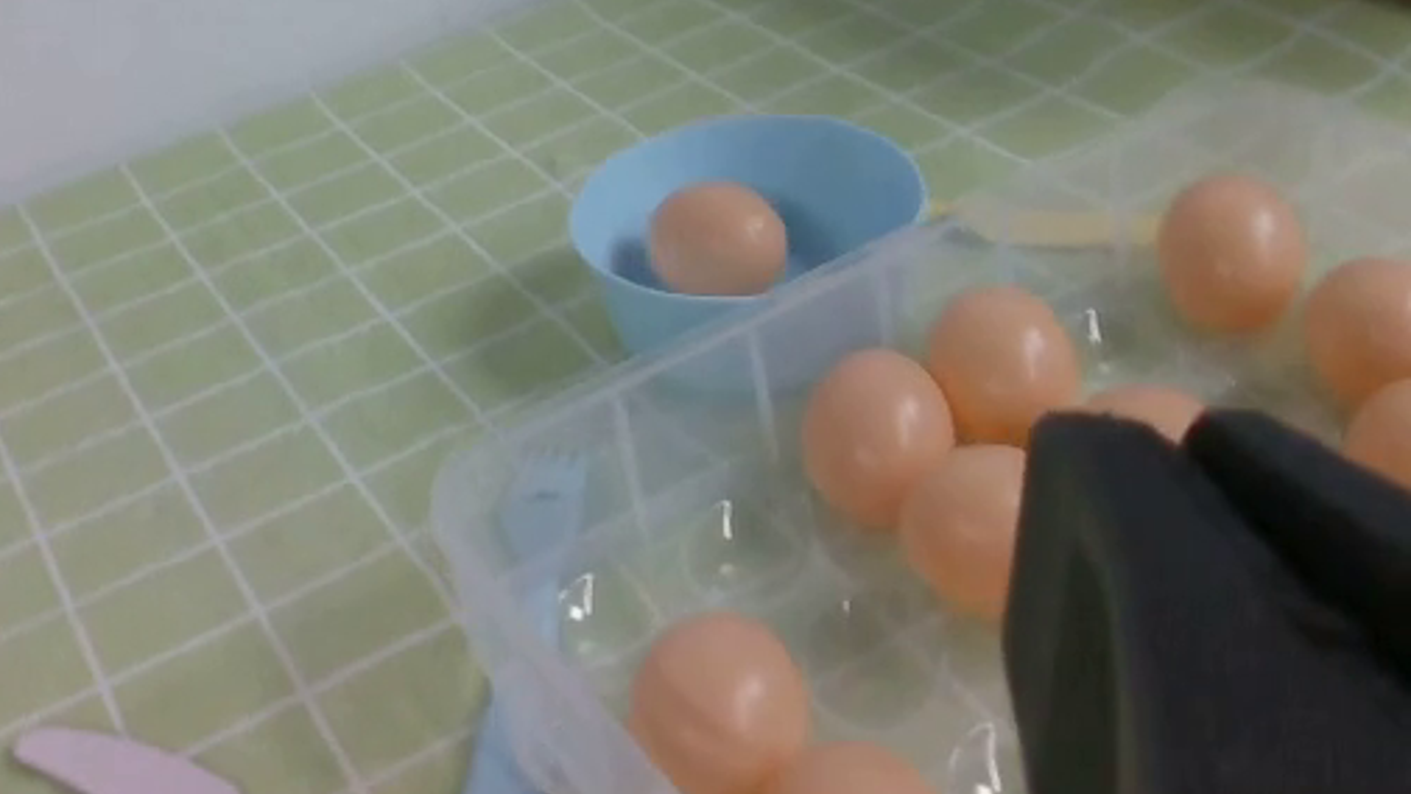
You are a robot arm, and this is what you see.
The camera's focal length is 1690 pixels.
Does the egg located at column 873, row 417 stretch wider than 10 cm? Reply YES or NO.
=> NO
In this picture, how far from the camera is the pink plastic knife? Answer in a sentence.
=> It's about 44.7 cm away.
